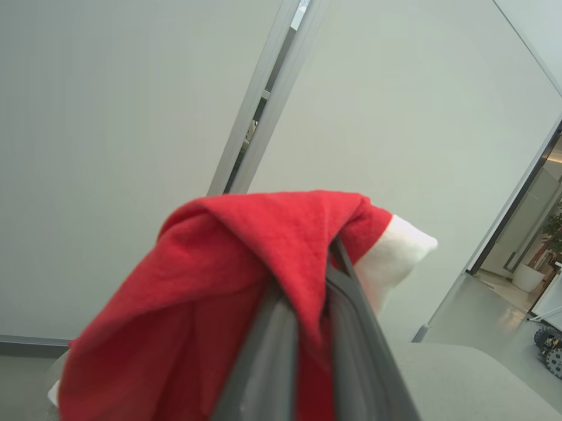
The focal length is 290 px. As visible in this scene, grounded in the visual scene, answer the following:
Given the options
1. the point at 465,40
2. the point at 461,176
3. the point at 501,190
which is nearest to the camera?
the point at 465,40

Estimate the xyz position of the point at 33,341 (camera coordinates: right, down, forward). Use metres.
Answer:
(-0.561, 0.298, 0.671)

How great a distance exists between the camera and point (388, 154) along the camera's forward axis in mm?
772

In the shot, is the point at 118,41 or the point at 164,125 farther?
the point at 164,125

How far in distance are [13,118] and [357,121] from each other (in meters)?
0.672

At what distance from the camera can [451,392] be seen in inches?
21.21

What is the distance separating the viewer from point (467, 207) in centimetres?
98.1

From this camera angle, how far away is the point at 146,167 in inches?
23.37

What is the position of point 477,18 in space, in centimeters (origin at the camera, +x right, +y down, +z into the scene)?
(52.9, -51.9, 70.9)

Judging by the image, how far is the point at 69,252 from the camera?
611 mm

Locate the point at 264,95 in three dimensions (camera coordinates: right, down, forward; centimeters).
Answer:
(-3.3, -24.6, 61.6)

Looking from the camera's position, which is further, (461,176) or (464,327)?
(464,327)

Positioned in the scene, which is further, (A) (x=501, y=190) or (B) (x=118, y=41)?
(A) (x=501, y=190)

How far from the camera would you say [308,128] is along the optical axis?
2.188 feet

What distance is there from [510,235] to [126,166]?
4657 millimetres

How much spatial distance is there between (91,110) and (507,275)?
4.968 meters

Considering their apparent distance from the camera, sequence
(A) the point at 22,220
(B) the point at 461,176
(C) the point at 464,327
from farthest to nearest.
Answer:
(C) the point at 464,327
(B) the point at 461,176
(A) the point at 22,220

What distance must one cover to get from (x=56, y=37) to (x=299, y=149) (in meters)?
0.474

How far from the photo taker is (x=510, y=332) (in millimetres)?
2230

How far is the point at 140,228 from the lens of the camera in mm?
639

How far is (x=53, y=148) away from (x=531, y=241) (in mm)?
4967

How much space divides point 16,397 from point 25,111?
1.786 feet

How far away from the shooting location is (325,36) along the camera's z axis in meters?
0.597
